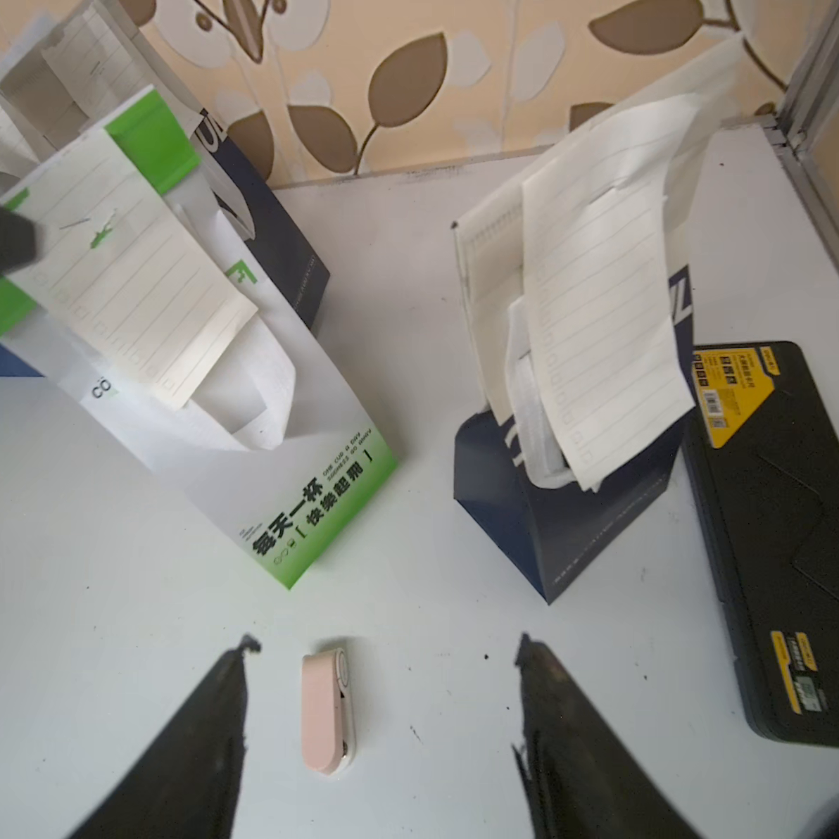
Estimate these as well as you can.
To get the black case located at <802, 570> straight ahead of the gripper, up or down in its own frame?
down
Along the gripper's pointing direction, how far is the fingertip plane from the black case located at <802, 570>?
about 6.1 in
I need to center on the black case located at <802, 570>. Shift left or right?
right
